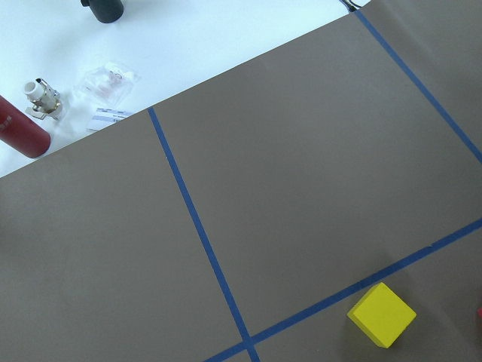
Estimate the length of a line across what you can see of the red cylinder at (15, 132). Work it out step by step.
Actual size ≈ 5.9 cm
Edges: (7, 143), (27, 118)
Apparent size = √((27 - 7)² + (143 - 118)²) = 32 px
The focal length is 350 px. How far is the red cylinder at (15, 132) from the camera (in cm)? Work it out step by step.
Depth = focal length × actual size / apparent size = 350 × 5.9 / 32 = 64.5 cm
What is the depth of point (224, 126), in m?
0.566
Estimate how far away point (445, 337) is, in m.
0.419
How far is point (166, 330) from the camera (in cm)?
46.4
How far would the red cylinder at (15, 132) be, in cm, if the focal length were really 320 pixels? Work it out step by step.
Depth = focal length × actual size / apparent size = 320 × 5.9 / 32 = 59.0 cm
